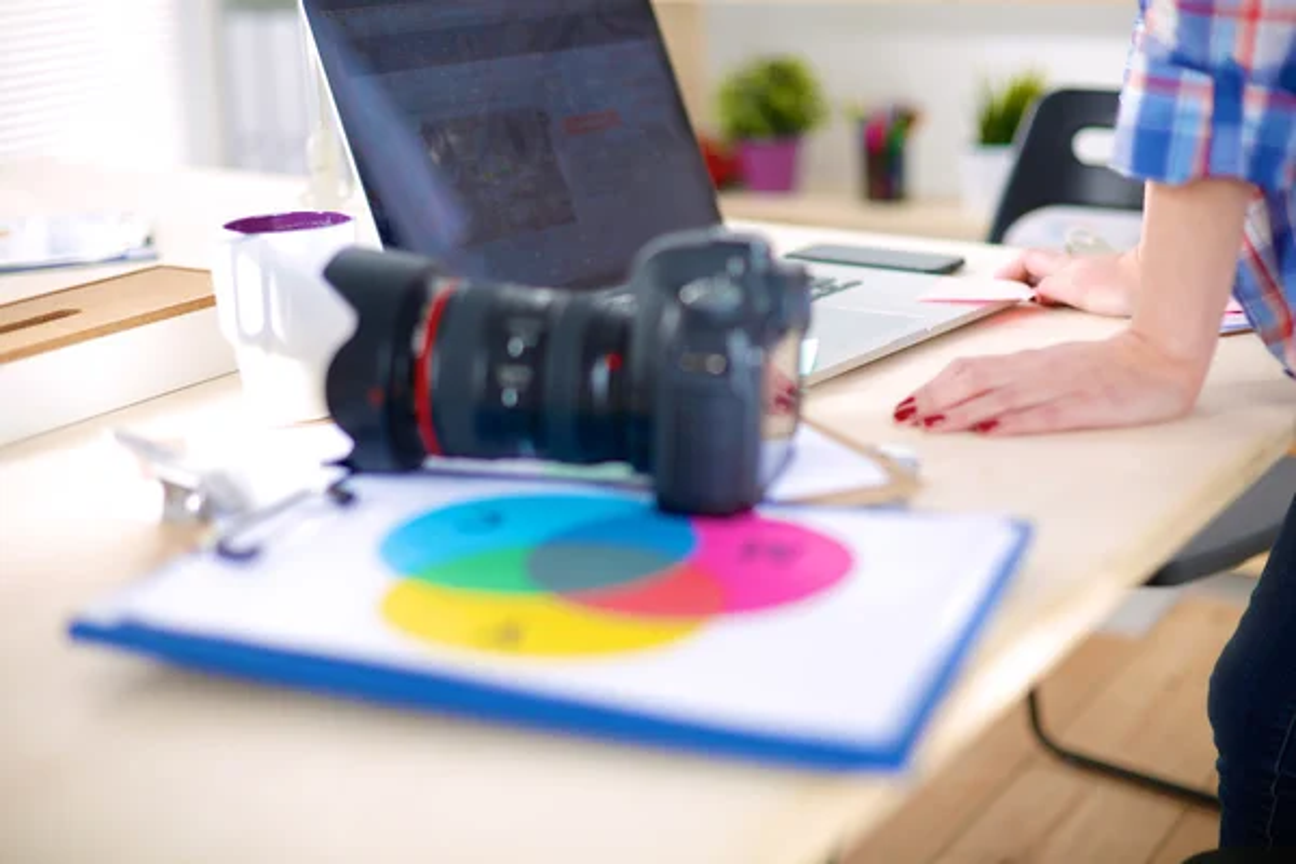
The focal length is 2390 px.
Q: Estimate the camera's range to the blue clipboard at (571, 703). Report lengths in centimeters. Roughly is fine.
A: 85 centimeters
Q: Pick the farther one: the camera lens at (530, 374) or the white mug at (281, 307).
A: The white mug
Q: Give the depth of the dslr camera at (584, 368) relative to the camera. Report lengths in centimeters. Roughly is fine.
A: 100 centimeters
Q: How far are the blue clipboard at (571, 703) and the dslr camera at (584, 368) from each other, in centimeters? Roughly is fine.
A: 19 centimeters
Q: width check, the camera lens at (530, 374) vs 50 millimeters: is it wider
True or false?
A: True
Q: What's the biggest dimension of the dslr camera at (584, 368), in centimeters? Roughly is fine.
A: 20 centimeters
